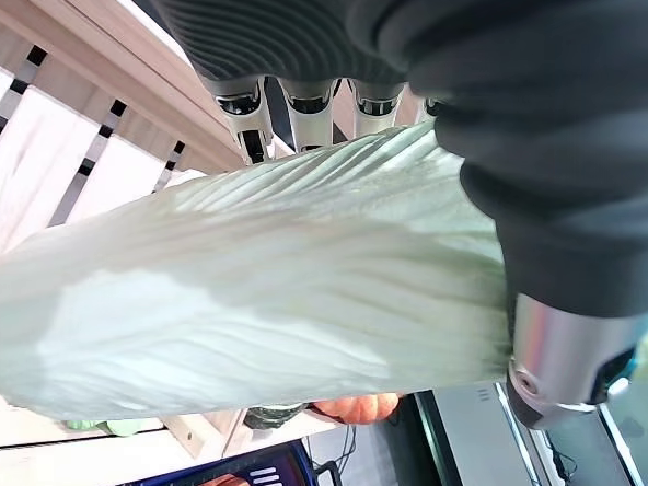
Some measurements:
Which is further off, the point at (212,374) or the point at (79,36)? The point at (79,36).
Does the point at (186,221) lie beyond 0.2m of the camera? Nope.
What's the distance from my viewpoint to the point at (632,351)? Around 0.064m.
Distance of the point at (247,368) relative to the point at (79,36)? Around 0.423m.
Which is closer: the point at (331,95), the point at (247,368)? The point at (247,368).
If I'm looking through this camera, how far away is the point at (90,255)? Around 0.100m.
